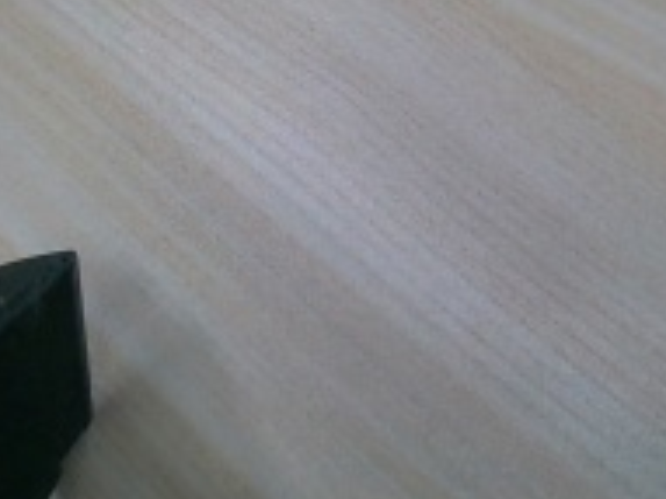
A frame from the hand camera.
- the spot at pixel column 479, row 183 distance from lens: 4.5 in
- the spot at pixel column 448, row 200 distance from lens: 4.5 in
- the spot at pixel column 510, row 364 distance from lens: 4.0 in
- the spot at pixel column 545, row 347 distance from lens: 4.1 in
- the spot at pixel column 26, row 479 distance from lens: 2.9 in
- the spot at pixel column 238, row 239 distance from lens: 4.4 in
